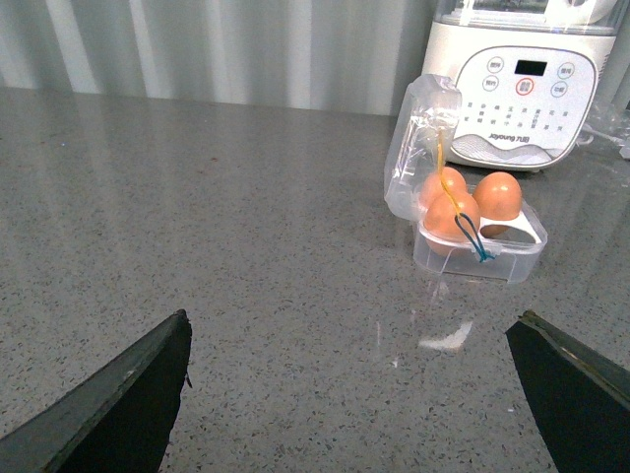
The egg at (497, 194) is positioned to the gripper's right.
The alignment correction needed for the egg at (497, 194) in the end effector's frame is 15.1 centimeters right and 6.5 centimeters down.
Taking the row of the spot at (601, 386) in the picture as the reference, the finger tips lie above it.
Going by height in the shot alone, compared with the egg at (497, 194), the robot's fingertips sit lower.
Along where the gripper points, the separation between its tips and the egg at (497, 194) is 23.8 centimeters.
